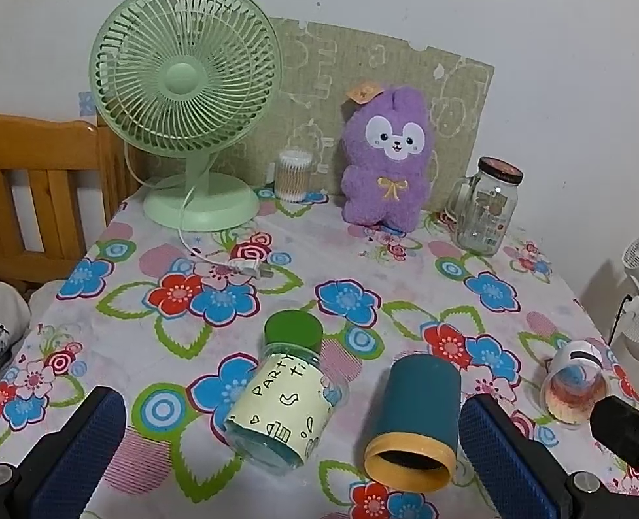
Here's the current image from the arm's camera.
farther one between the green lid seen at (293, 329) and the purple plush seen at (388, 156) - The purple plush
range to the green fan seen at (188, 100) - 15.5 in
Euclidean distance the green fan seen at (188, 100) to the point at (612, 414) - 17.3 in
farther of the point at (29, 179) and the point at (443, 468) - The point at (29, 179)
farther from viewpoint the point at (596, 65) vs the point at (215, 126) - The point at (596, 65)
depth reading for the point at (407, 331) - 16.3 in
